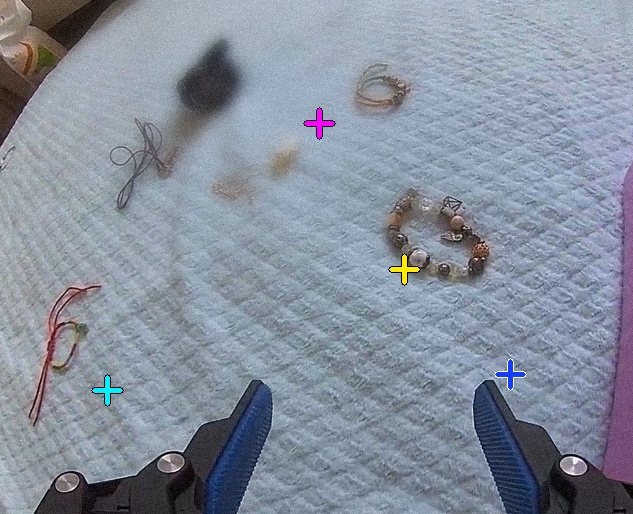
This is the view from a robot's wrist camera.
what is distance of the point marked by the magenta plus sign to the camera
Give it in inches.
12.6 inches
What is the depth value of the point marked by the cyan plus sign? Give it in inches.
10.0 inches
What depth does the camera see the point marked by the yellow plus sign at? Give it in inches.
9.5 inches
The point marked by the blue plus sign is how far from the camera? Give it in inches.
7.6 inches
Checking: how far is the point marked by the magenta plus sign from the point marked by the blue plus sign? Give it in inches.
9.9 inches
